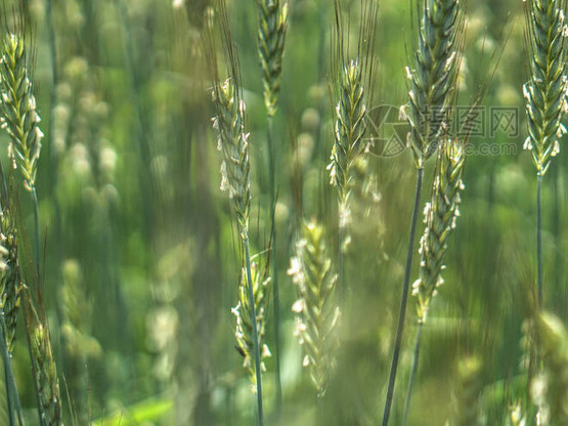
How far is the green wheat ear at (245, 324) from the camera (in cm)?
95.7
